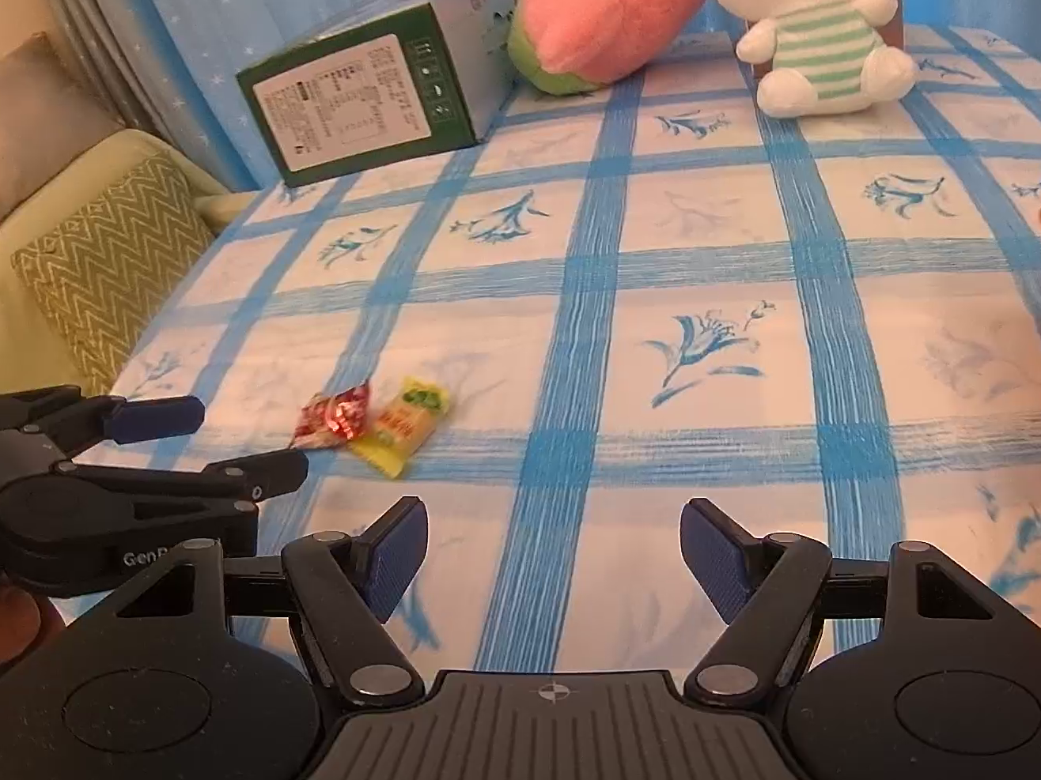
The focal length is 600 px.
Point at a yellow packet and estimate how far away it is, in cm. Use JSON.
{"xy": [394, 436], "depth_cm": 24.9}
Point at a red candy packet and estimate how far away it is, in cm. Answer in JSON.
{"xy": [332, 422], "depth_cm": 25.8}
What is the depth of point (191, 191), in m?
1.112
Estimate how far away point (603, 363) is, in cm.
26.2
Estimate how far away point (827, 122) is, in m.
0.360
